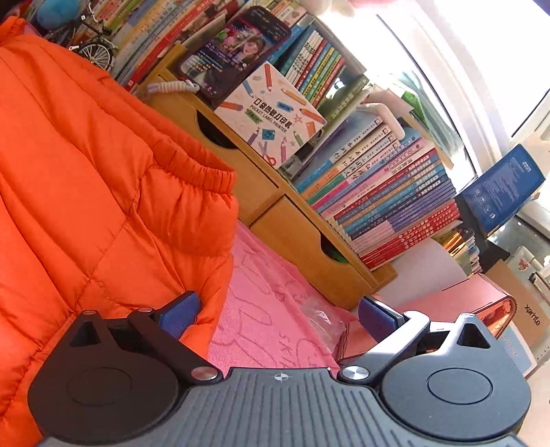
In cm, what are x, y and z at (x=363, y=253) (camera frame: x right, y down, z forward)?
(14.4, 2.9, 43.3)

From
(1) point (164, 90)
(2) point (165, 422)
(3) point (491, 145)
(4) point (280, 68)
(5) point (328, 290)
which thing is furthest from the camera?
(3) point (491, 145)

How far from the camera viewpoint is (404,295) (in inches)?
14.83

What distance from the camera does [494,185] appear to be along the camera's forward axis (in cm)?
36.0

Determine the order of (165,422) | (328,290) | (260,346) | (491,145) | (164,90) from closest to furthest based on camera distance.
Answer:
(165,422) → (260,346) → (164,90) → (328,290) → (491,145)

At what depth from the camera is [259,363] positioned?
19.8cm

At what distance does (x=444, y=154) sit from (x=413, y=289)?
0.818 feet

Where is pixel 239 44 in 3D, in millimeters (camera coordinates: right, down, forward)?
(-56, -256, 270)

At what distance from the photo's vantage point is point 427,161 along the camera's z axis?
1.192 feet

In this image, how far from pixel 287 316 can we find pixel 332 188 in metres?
0.188

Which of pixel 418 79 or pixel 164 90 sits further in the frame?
pixel 418 79

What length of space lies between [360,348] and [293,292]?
4.62 inches

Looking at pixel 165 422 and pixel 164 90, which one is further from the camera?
pixel 164 90

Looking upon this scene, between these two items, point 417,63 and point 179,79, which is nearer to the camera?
point 179,79

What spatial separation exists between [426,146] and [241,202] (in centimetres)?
30.2

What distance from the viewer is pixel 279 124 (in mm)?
300

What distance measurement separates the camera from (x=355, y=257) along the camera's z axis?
413 mm

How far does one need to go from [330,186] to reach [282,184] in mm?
73

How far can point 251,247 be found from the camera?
1.081 feet

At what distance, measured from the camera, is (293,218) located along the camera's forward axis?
350mm

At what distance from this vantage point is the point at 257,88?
274 millimetres

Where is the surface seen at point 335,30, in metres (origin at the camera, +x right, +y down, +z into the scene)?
(0.087, -0.330, 0.306)

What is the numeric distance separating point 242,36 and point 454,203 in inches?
17.43
